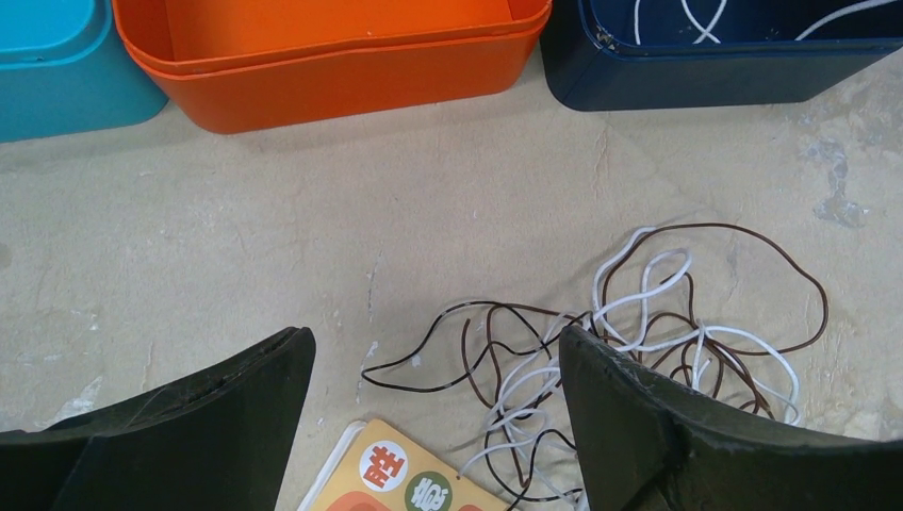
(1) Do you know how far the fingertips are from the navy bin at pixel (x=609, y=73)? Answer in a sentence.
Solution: The distance separating the navy bin at pixel (x=609, y=73) from the fingertips is 0.161 metres.
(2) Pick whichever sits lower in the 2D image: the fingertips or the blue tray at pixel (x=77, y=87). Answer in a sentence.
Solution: The fingertips are lower in the 2D image.
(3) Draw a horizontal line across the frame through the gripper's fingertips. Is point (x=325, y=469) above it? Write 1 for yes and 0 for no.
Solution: 0.
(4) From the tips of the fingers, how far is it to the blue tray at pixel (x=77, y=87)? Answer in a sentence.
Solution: The distance from the fingertips to the blue tray at pixel (x=77, y=87) is 0.188 metres.
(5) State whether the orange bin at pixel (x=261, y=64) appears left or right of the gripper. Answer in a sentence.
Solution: The lateral correction needed for the orange bin at pixel (x=261, y=64) is to the left.
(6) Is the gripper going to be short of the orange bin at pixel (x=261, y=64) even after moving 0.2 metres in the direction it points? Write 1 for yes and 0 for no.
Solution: 0
